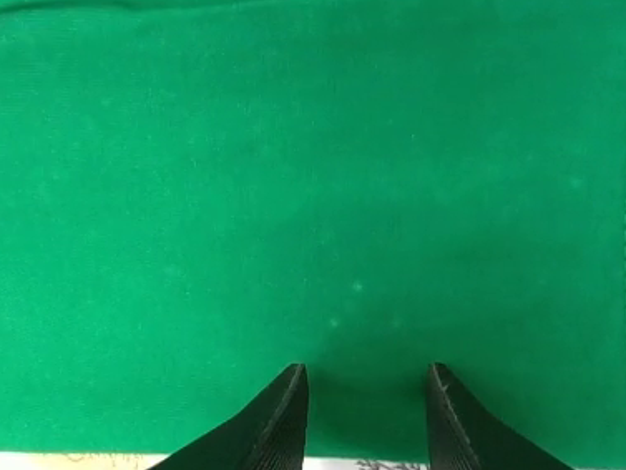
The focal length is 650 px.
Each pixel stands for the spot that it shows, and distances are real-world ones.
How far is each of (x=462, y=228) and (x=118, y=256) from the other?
8.2 cm

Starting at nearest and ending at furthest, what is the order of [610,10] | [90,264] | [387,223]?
[610,10], [387,223], [90,264]

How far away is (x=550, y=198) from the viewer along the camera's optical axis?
13.1 centimetres

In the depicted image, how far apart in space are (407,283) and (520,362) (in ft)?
0.101

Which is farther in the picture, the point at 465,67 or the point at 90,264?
the point at 90,264

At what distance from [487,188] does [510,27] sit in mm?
31

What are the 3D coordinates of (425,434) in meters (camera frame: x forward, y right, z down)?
(0.151, 0.027, 0.048)

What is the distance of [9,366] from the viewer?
0.178 metres

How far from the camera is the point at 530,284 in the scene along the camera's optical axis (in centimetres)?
13.6

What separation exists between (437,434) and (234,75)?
8.4cm

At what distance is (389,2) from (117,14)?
0.058 meters

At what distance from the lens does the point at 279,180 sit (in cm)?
14.5

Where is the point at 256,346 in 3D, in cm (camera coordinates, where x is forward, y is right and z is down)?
(15.7, -1.3, 2.7)

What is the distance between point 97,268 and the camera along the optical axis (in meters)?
0.163

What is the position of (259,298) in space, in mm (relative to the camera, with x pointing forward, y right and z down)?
(154, -12, 15)

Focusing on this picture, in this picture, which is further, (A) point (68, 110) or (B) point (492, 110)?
(A) point (68, 110)

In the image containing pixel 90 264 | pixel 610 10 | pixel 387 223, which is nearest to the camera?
pixel 610 10

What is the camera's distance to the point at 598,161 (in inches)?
4.98

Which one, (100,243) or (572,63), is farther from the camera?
(100,243)

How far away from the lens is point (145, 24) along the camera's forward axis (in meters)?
0.144

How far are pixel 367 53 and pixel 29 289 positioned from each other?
0.339 ft

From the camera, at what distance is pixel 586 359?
136 millimetres

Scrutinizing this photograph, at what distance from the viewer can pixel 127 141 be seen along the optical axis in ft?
0.499
